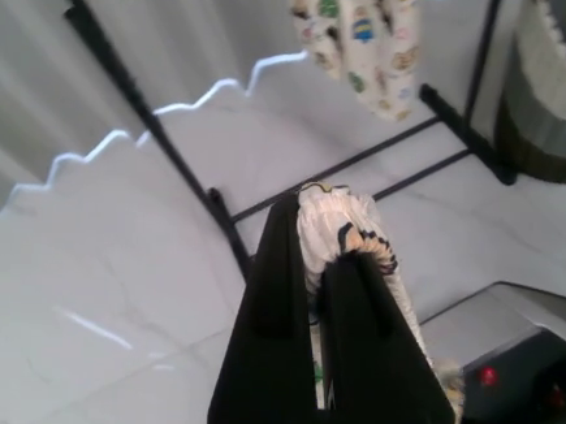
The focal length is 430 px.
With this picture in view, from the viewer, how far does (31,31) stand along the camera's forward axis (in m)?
1.075

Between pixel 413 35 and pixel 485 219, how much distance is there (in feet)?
1.967

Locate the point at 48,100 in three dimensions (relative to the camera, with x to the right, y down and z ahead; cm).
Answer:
(-70.2, -33.4, 123.5)

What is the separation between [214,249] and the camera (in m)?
1.161

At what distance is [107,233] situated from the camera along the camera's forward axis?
4.111 ft

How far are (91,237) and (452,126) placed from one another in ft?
3.630

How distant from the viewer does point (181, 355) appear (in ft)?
3.359

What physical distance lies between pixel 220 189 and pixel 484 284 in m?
0.748

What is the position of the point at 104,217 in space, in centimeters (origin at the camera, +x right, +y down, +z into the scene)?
(-55.1, 1.9, 128.3)

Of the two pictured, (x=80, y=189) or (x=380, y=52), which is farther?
(x=80, y=189)

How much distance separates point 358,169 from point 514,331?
0.625 m

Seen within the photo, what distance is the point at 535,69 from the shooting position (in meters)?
0.828

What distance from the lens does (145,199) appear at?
1293 mm

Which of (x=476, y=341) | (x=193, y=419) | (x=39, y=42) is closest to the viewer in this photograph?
(x=476, y=341)

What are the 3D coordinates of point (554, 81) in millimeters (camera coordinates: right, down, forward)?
(485, -233, 765)

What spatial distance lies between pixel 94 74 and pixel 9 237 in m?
0.592

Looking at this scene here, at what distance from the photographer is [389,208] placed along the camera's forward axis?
3.699ft

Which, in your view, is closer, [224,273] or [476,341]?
[476,341]

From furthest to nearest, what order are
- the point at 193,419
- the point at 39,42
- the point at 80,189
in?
1. the point at 80,189
2. the point at 39,42
3. the point at 193,419

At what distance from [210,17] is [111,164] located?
0.568m

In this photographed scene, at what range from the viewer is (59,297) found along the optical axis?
3.845ft

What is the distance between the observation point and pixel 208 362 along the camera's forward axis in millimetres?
1003

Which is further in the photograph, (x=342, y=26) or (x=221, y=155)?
(x=221, y=155)
